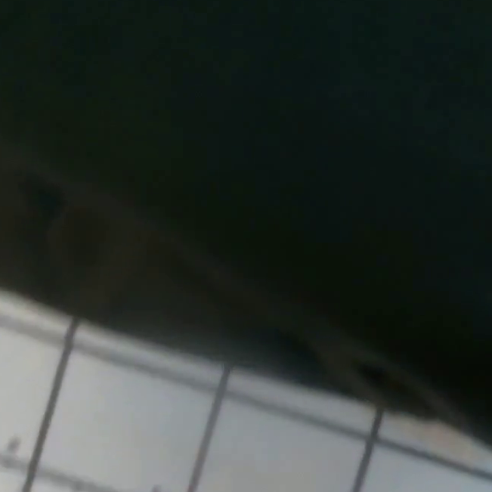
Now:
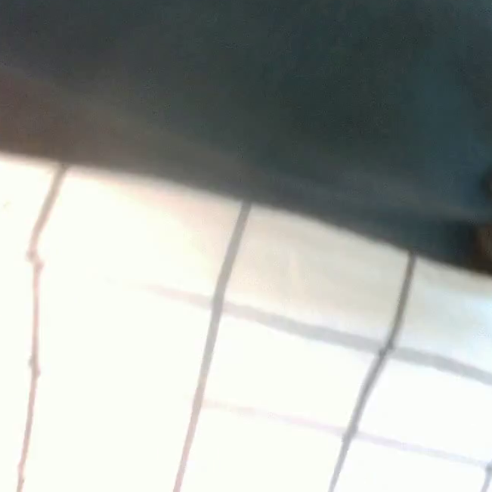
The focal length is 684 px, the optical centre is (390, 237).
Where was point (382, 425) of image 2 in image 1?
out of view
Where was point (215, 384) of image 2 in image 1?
out of view
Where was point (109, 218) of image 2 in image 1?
out of view
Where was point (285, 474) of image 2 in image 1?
out of view
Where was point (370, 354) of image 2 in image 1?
out of view
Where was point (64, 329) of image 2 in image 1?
out of view
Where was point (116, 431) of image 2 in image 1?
out of view
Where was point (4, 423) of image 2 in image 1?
out of view
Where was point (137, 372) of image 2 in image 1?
out of view
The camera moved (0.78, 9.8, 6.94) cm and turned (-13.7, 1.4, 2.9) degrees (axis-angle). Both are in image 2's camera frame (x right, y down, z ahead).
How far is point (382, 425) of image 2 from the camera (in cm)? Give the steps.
In image 1: out of view, so can't triangulate
Depth: about 20.8 cm
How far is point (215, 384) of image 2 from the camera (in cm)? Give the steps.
In image 1: out of view, so can't triangulate
Depth: about 20.3 cm
